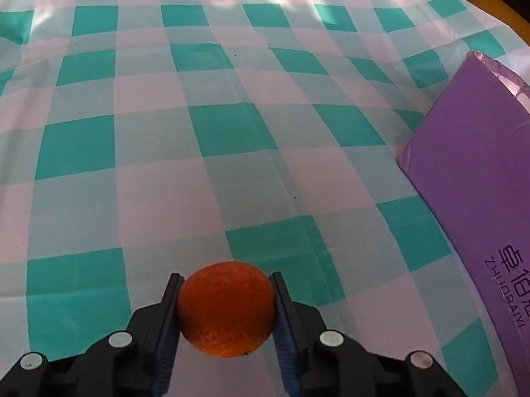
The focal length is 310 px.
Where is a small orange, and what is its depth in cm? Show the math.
Position in the image: (224, 303)
Endpoints: (177, 309), (274, 309)
Size in pixels = 274 - 177 = 97 px
True size ≈ 3.3 cm
Distance = focal length × true size / size in pixels = 310 × 3.3 / 97 = 10.5 cm
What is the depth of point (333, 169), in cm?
21.2
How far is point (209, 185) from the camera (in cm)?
18.6
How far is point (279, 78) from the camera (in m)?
0.276
